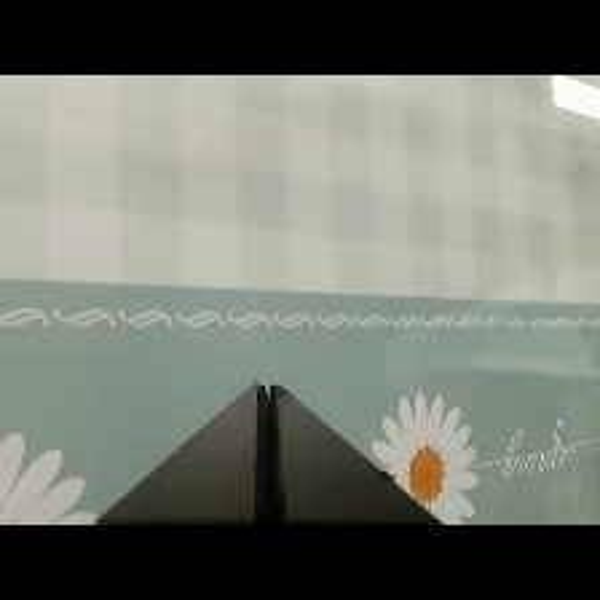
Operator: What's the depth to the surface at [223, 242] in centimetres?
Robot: 39.5
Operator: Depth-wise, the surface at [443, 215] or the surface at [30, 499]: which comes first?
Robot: surface at [30, 499]
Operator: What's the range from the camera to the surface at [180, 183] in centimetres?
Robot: 38.1
